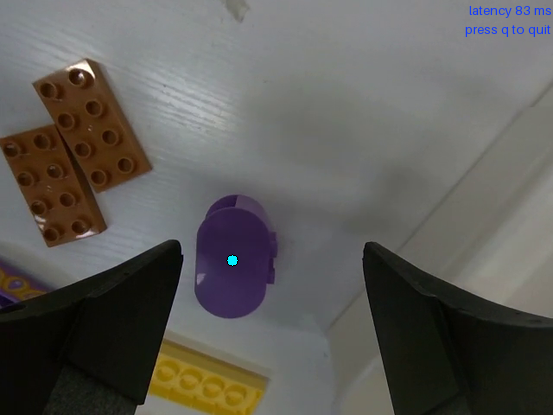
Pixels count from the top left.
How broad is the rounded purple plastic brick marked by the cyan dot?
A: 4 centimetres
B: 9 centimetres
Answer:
A
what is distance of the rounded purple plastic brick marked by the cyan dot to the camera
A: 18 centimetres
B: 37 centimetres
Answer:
A
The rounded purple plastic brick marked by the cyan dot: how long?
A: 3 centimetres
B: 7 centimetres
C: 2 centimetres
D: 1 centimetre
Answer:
B
